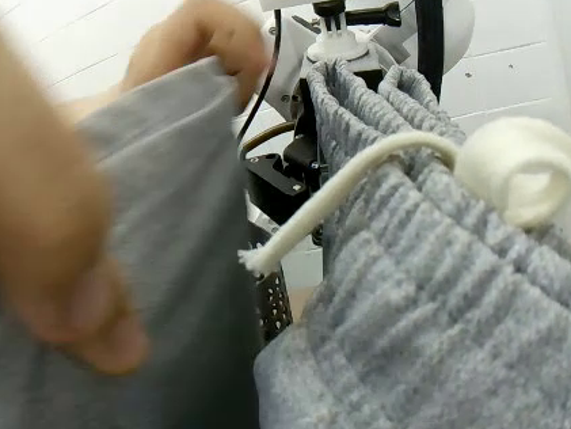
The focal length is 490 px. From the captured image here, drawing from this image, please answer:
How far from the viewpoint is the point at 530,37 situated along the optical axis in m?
1.46

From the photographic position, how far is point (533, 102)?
1548 millimetres

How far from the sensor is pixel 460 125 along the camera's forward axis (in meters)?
1.64

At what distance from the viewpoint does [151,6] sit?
1.65 m

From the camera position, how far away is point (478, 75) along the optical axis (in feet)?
5.11

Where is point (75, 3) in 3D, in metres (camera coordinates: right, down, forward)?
(-0.801, -0.837, 1.675)

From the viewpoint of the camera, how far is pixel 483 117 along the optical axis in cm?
161.4

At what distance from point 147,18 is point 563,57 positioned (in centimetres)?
148.9

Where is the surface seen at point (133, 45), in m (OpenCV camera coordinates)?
(-0.563, -0.646, 1.723)

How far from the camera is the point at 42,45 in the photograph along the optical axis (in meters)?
1.77

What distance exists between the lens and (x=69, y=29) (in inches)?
68.05

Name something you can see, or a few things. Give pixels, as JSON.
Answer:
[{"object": "waistband", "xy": [452, 361]}]
